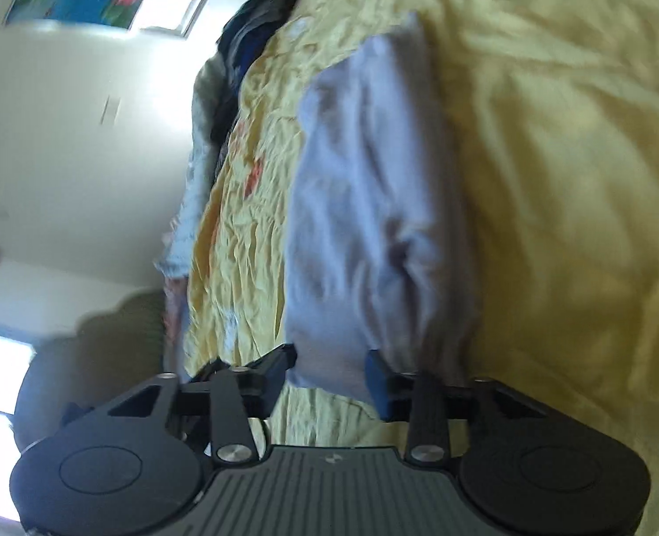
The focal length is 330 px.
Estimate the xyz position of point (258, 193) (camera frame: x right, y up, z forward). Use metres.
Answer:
(-0.095, 0.100, 0.428)

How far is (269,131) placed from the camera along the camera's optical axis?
45.4cm

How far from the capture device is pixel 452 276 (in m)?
0.12

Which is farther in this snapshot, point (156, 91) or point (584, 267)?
point (156, 91)

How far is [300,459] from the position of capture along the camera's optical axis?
0.06m

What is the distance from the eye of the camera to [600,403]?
0.07 metres

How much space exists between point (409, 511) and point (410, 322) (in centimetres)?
8.4

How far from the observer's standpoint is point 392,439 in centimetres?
14.5

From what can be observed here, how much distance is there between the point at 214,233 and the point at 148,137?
157.4 cm

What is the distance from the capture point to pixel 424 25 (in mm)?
182

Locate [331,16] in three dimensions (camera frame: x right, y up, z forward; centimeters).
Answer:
(0.1, 32.9, 33.9)

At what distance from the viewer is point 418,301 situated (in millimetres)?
122

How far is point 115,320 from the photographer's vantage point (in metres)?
1.62

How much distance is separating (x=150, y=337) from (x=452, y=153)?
6.350 feet

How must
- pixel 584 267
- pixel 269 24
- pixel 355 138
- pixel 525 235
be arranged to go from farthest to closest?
pixel 269 24 > pixel 355 138 > pixel 525 235 > pixel 584 267

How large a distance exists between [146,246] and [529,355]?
7.768ft

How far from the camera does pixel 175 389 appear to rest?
0.248 feet

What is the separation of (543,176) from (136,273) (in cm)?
247.0

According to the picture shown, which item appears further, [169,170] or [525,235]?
[169,170]

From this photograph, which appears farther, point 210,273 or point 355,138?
point 210,273

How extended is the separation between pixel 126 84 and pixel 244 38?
1.53 meters

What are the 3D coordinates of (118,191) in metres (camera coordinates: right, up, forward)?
(-1.373, 0.509, 1.796)

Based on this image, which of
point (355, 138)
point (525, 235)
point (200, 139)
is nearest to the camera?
point (525, 235)
